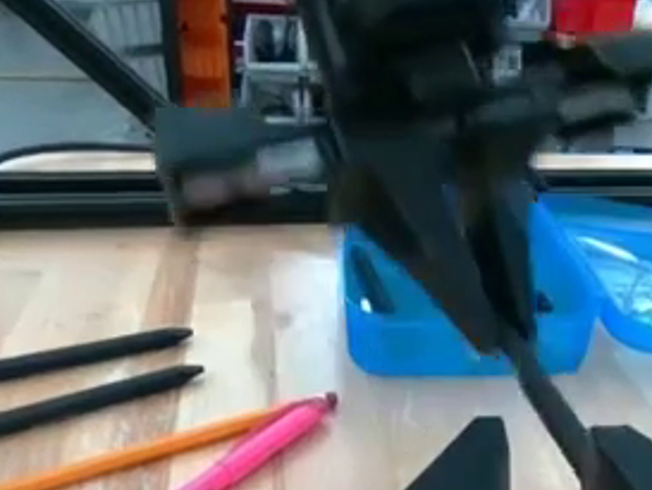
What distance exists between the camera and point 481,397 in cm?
38.3

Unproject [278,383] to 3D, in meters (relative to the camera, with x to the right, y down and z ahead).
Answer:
(-0.023, 0.070, 0.399)

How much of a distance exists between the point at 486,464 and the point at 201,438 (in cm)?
28.5

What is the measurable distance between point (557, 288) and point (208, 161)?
0.28 meters

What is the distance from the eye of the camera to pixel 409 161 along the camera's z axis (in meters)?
0.25

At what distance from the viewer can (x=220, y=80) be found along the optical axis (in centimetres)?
243.8

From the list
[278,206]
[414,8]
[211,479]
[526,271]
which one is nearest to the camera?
[414,8]

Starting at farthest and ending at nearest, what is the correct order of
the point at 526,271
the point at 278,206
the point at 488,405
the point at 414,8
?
1. the point at 278,206
2. the point at 488,405
3. the point at 526,271
4. the point at 414,8

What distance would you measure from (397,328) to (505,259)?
0.14 m

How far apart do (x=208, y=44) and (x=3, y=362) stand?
210.4 centimetres

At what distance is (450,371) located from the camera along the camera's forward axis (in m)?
0.40

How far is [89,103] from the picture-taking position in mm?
3937

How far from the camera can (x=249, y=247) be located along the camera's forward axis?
1.840ft

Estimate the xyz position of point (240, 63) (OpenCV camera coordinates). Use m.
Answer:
(-0.232, -0.519, 2.368)

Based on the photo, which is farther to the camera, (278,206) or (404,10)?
(278,206)

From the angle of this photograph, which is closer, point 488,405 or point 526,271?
point 526,271

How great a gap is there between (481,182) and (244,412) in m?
0.18

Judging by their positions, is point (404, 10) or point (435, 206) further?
point (435, 206)

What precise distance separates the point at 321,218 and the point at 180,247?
0.11 m

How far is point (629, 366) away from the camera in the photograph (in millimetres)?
406

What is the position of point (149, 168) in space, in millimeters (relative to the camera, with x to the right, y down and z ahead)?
(-140, -61, 682)

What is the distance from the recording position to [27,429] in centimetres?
36.9

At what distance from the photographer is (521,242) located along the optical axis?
250 mm
